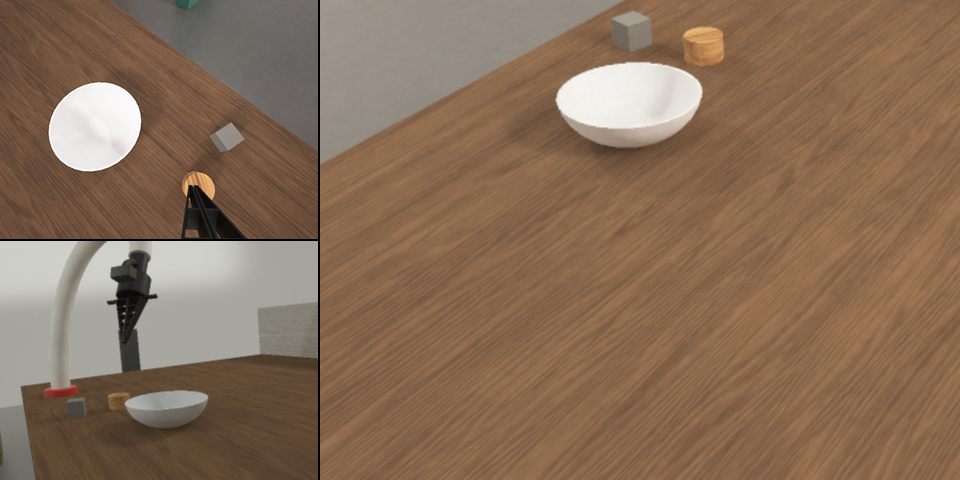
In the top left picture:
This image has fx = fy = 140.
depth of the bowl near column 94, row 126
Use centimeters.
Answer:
27.1 cm
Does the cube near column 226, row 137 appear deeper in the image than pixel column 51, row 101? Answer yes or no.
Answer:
no
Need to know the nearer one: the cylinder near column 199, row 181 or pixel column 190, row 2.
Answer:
the cylinder near column 199, row 181
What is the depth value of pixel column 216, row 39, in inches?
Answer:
51.3 in
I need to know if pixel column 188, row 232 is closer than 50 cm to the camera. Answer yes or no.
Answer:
yes
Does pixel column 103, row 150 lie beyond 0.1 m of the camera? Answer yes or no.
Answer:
yes
